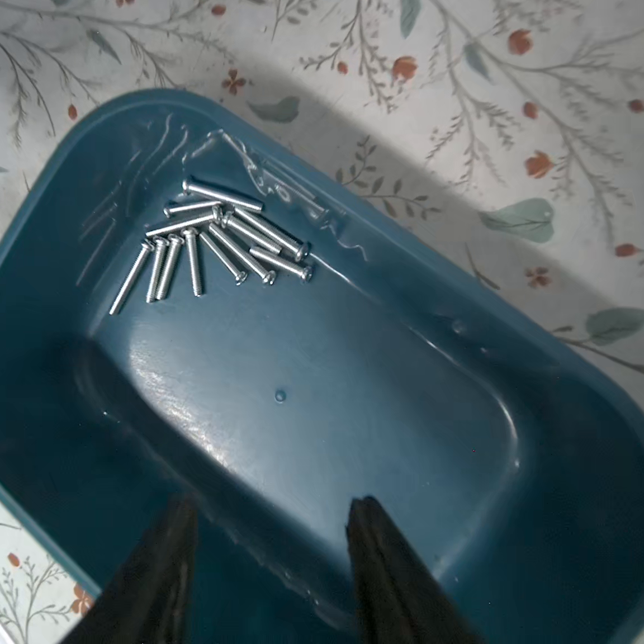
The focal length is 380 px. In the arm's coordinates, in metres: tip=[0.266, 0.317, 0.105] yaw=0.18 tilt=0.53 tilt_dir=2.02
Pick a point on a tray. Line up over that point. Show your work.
Tray: at (287, 398)
Where the gripper would land: (310, 418)
Error right in the image ~ -0.013 m
Error up in the image ~ 0.008 m
Image right, in the arm's axes = (cos(yaw), sin(yaw)) = (cos(0.18), sin(0.18)) = (0.984, 0.179)
Image up, in the arm's axes = (-sin(yaw), cos(yaw)) = (-0.179, 0.984)
Move = error right * image right + error up * image up = -0.013 * (0.984, 0.179) + 0.008 * (-0.179, 0.984) = (-0.014, 0.006) m
New position = tip + move = (0.266, 0.317) + (-0.014, 0.006) = (0.252, 0.323) m
Length of the move = sqrt((-0.014)**2 + 0.006**2) = 0.015 m
Lined up to begin with (within 0.02 m)? 0.015 < 0.02, so yes
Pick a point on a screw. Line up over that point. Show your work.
Screw: at (260, 254)
Where the gripper would land: (310, 418)
Error right in the image ~ -0.025 m
Error up in the image ~ 0.078 m
Image right, in the arm's axes = (cos(yaw), sin(yaw)) = (cos(0.18), sin(0.18)) = (0.984, 0.179)
Image up, in the arm's axes = (-sin(yaw), cos(yaw)) = (-0.179, 0.984)
Move = error right * image right + error up * image up = -0.025 * (0.984, 0.179) + 0.078 * (-0.179, 0.984) = (-0.039, 0.072) m
New position = tip + move = (0.266, 0.317) + (-0.039, 0.072) = (0.227, 0.389) m
Length of the move = sqrt((-0.039)**2 + 0.072**2) = 0.082 m
Lined up to begin with (within 0.02 m)? 0.082 >= 0.02, so no
